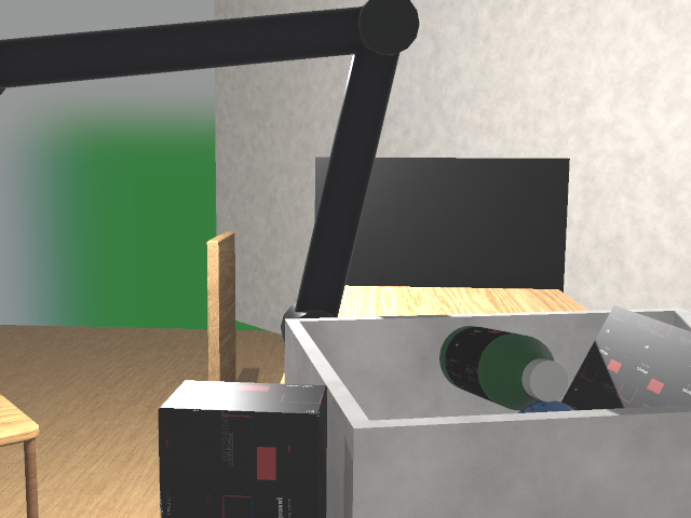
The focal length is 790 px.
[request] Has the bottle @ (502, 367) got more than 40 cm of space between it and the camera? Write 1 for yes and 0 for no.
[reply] 1
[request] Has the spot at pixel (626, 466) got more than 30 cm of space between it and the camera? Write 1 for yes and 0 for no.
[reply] 1
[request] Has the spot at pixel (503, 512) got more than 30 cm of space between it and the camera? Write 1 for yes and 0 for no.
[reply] 1
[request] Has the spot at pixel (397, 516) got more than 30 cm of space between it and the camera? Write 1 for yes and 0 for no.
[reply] 1
